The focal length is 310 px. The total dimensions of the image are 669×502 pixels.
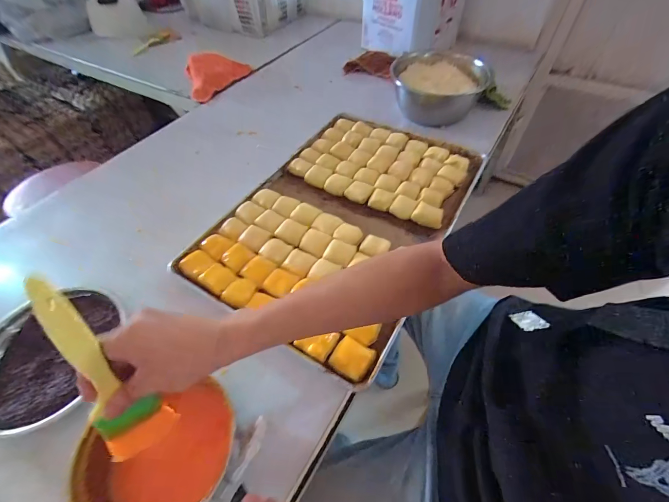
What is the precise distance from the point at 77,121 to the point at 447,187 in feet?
5.283

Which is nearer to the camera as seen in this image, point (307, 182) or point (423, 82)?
point (307, 182)

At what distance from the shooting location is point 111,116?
1.455 meters

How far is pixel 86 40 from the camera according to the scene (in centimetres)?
116.7

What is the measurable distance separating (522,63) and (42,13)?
1.727m

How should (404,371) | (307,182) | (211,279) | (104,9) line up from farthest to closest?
(104,9) > (404,371) > (307,182) > (211,279)

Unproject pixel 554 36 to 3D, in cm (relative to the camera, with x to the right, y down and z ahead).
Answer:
(81.9, -80.1, 115.0)

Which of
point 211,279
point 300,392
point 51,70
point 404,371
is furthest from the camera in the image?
point 51,70

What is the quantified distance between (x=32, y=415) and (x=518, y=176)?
1.794 meters

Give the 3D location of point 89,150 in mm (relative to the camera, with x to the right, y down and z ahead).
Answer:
(-1173, -481, 1478)

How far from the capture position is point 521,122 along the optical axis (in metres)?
1.316

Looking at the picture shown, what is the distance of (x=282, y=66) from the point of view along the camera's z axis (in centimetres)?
105.5

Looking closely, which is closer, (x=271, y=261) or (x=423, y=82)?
(x=271, y=261)

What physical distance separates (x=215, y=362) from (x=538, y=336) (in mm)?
412

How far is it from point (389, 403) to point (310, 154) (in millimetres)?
787

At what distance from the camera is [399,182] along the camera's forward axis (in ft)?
2.180

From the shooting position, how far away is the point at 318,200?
0.655 meters

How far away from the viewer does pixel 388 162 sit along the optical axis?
69.6 centimetres

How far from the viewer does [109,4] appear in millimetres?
1207

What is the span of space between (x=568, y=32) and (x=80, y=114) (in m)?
2.025

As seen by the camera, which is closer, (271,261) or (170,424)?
(170,424)

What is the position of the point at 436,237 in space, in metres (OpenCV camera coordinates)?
(0.201, -0.027, 0.605)

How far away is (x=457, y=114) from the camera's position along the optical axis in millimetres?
838
